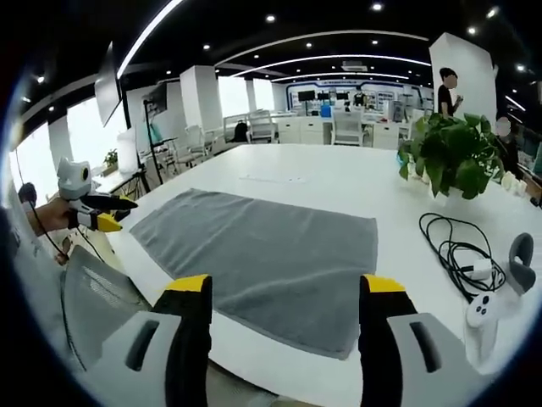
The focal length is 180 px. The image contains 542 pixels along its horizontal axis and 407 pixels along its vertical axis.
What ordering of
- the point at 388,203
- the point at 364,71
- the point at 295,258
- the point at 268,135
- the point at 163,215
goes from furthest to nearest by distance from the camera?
the point at 364,71 > the point at 268,135 > the point at 163,215 > the point at 388,203 > the point at 295,258

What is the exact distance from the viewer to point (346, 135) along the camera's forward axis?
98.74 inches

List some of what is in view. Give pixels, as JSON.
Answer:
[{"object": "potted plant", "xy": [449, 153]}, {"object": "black cable", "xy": [453, 246]}, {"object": "white controller", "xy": [478, 312]}]

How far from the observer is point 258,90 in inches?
233.39

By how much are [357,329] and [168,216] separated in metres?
0.61

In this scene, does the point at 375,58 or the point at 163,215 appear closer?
the point at 163,215

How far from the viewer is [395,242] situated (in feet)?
1.08

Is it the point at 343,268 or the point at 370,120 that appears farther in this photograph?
the point at 370,120

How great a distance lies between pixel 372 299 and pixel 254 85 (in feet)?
23.42

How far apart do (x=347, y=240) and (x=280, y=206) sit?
22.0 centimetres

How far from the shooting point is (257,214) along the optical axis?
489mm

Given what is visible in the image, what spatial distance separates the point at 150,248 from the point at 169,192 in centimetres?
41.2

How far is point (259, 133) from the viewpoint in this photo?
10.110 ft

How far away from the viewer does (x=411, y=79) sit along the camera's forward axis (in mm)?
4061

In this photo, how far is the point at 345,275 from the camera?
285 mm

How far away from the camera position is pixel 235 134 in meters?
2.95

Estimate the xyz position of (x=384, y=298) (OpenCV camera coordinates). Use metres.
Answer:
(0.056, 0.054, 0.073)

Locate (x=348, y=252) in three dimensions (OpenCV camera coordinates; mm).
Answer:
(139, 111, 332)
